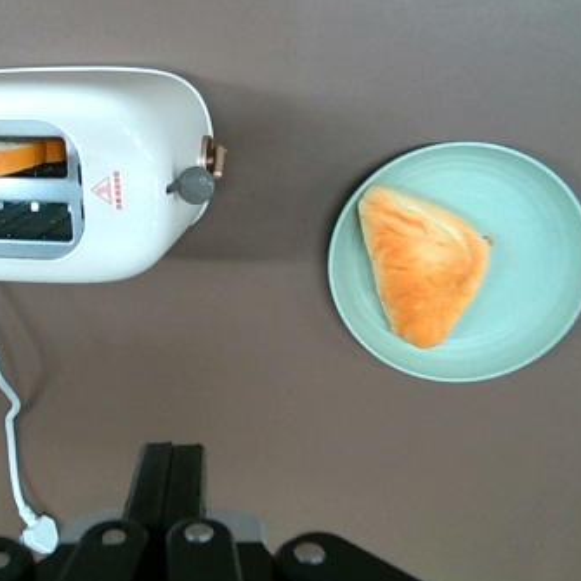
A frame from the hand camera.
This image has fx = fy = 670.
Is it the pastry or the cream-white toaster that's closer to the camera?
Answer: the cream-white toaster
Need depth of the green plate from the camera. I need it in mm. A rough figure will do.
Answer: 513 millimeters
How wide do my fingers need to spread to hold the pastry? I need it in mm. A rough figure will do.
Answer: 104 millimeters
How far from the cream-white toaster at column 39, row 177 is the pastry at column 424, row 261? I need it in mm. A rough figure will do.
Answer: 283 millimeters
